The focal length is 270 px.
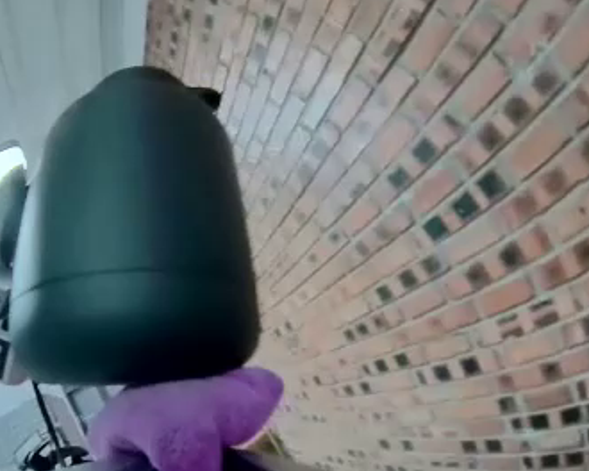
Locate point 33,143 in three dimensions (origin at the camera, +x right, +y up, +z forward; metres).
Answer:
(-1.594, 0.741, 1.239)

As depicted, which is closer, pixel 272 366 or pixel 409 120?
pixel 409 120

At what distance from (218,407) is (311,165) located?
2.344 feet

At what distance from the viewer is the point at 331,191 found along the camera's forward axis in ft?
2.401

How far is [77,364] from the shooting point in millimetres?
57

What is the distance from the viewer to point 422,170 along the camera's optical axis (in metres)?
0.569

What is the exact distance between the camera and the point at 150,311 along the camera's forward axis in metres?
0.067

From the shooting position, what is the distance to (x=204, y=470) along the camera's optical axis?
0.220 feet

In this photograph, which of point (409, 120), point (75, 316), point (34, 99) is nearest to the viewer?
point (75, 316)

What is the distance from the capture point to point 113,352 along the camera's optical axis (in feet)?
0.200

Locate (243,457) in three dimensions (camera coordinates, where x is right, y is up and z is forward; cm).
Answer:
(-1.3, -7.9, 7.5)

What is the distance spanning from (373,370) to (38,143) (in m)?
2.216

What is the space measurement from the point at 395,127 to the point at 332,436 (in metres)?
1.143

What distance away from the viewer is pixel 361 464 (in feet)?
2.976

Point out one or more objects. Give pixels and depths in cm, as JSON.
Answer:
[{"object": "purple cloth", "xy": [188, 445], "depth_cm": 6.8}]

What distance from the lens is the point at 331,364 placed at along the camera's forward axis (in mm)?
911

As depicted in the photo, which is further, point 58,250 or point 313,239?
point 313,239

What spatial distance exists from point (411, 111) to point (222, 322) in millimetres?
593
